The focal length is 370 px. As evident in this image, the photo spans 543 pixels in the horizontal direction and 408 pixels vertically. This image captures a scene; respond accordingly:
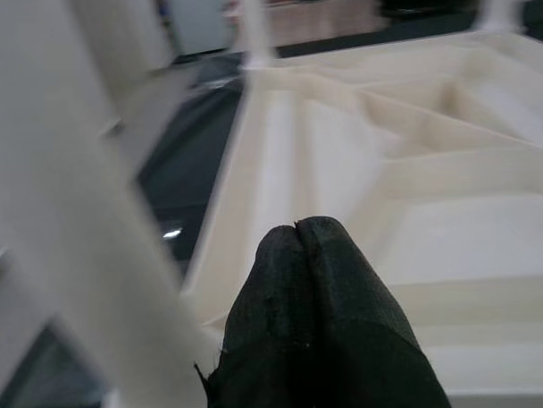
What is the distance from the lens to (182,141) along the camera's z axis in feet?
1.328

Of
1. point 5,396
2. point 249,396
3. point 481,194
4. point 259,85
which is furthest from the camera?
point 259,85

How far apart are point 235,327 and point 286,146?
0.272 meters

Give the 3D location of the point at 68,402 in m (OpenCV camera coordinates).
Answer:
(-0.103, 0.100, 0.185)

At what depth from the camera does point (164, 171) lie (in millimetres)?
353

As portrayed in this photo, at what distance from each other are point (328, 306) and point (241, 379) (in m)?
0.020

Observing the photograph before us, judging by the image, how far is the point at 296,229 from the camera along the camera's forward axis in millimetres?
94

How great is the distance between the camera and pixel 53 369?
7.96 inches

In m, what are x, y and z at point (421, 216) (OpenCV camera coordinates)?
(0.102, 0.008, 0.242)

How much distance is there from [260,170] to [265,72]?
0.749 ft

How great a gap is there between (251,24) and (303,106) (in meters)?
0.136

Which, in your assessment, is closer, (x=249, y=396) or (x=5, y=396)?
(x=249, y=396)

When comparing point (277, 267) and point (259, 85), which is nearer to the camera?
point (277, 267)

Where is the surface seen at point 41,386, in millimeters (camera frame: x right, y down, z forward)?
(-122, 96, 195)

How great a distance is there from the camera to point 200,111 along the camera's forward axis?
18.30 inches

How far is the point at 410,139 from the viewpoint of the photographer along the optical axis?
312mm

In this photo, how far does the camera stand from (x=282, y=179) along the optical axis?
0.280 m

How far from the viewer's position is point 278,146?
1.076ft

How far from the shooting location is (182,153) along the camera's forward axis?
1.252 ft

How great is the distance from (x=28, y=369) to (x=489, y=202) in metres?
0.302

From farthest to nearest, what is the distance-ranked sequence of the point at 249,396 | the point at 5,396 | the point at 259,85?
the point at 259,85
the point at 5,396
the point at 249,396
